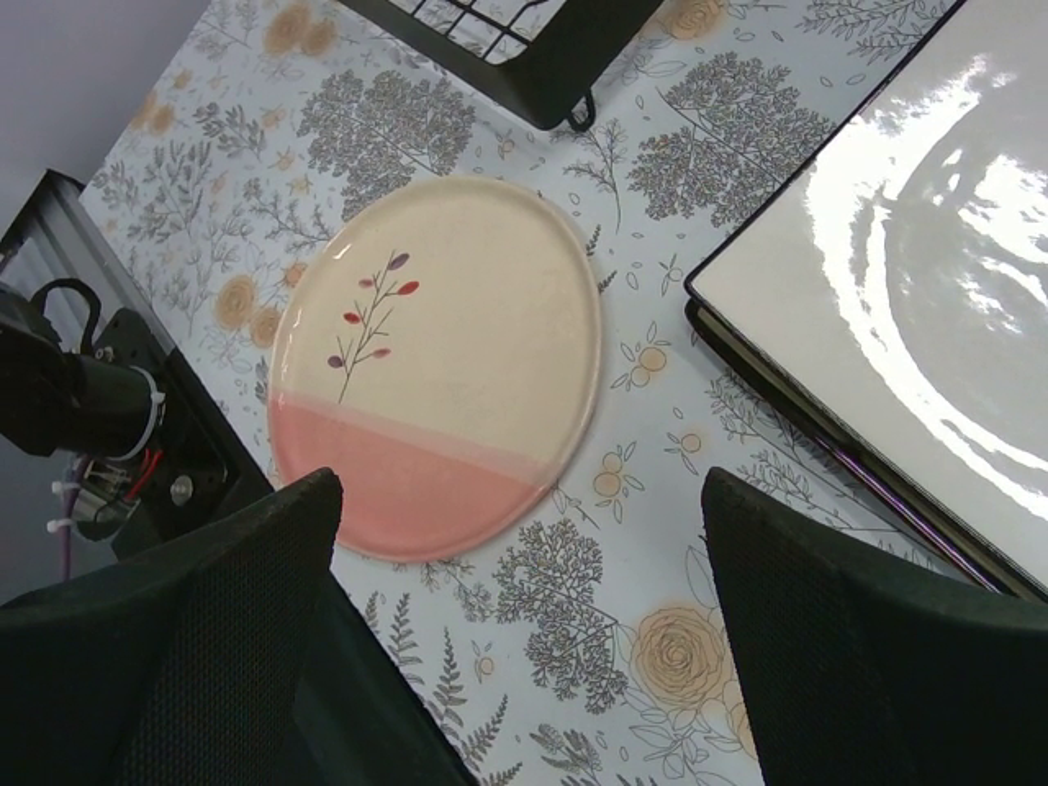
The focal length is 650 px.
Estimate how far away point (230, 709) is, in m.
0.094
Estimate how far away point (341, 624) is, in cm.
33.9
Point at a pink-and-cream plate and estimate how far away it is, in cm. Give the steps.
Pixel: (434, 361)
Edges: (435, 180), (435, 559)
Apparent size = 559 - 180 = 379 px
Physical size ≈ 21.0 cm
Distance from the camera = focal length * physical size / apparent size = 650 * 21.0 / 379 = 36.0 cm
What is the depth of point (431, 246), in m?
0.363
